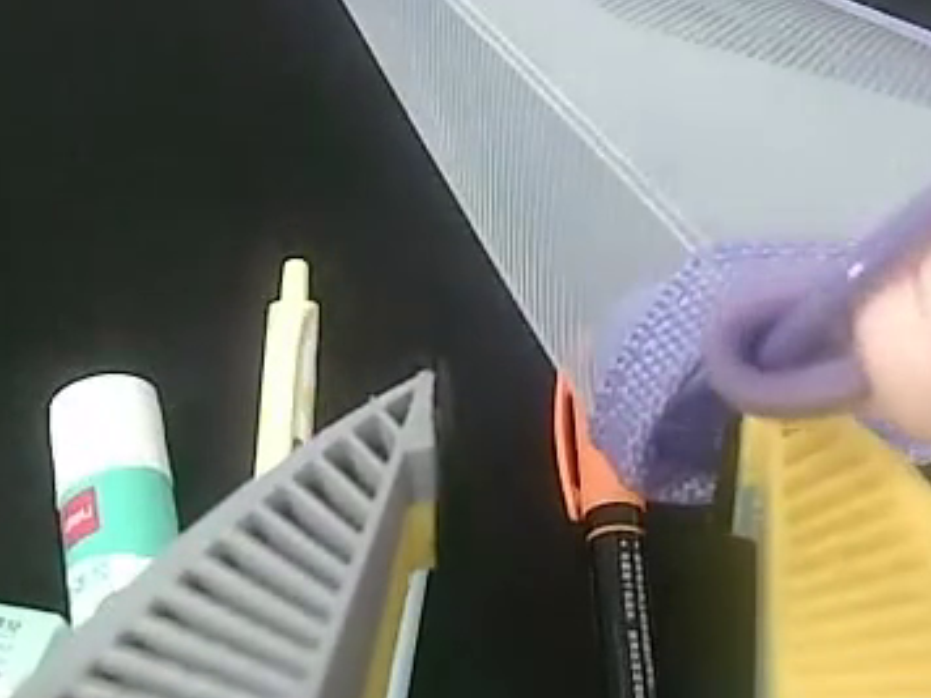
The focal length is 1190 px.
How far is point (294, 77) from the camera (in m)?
0.333
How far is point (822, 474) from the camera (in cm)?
10.8
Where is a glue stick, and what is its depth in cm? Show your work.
Pixel: (116, 477)
Edges: (55, 502), (171, 488)
Apparent size = sqrt((171 - 55)**2 + (502 - 488)**2) = 117 px
Real size ~ 2.1 cm
Distance from the camera = focal length * real size / apparent size = 1190 * 2.1 / 117 = 21.4 cm
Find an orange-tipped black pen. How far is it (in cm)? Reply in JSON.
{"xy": [618, 633], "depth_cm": 22.3}
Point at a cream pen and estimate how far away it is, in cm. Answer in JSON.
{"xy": [281, 372], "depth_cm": 26.0}
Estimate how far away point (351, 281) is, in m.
0.286
